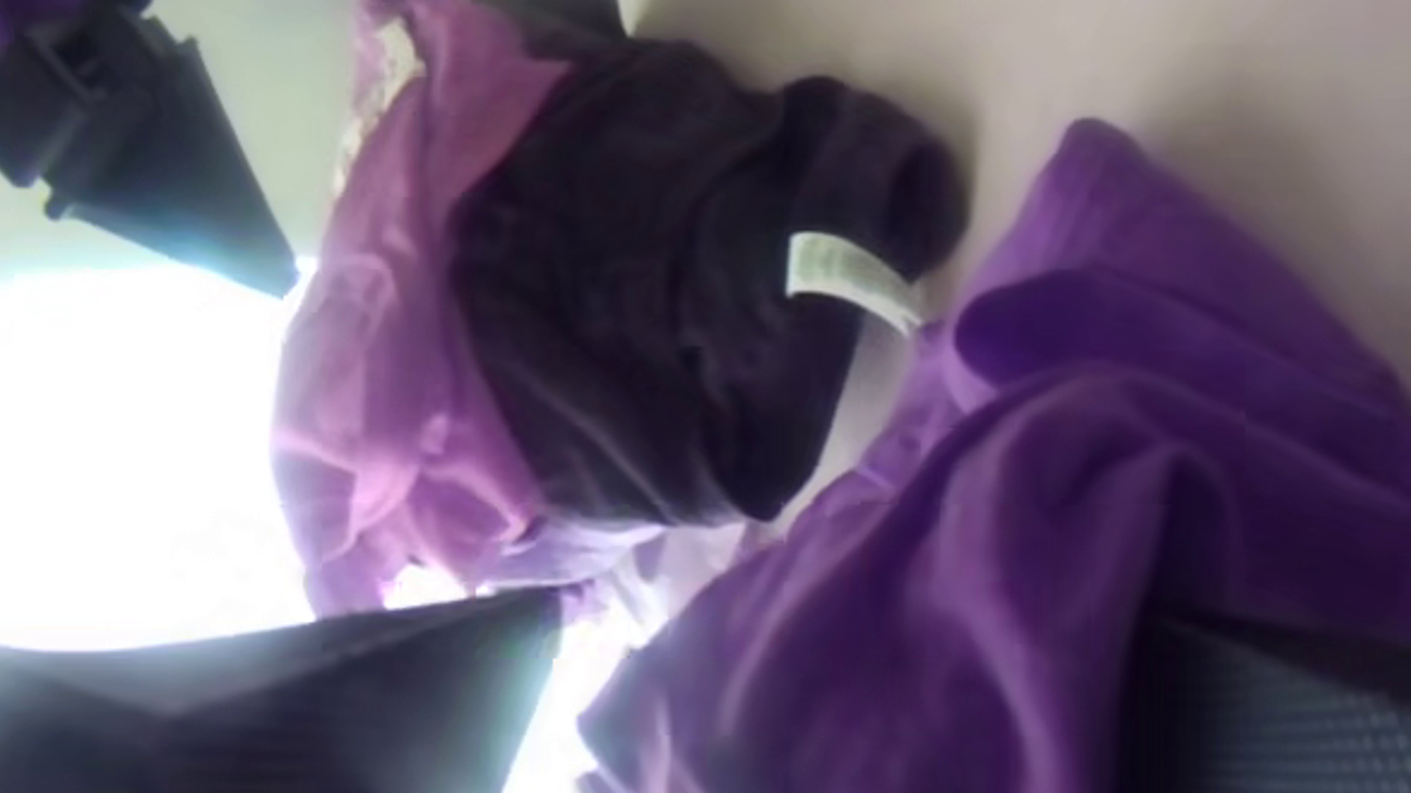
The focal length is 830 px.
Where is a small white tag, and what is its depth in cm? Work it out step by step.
Position in the image: (832, 270)
Edge pixels: (790, 257), (922, 303)
Apparent span = sqrt((922 - 790)^2 + (303 - 257)^2) = 140 px
Actual span ≈ 3.8 cm
Distance = focal length * actual span / apparent span = 830 * 3.8 / 140 = 22.5 cm
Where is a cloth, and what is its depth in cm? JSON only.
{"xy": [801, 678], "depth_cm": 9.5}
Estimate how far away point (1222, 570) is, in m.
0.092
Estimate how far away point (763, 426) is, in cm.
24.6
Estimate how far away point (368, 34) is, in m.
0.371
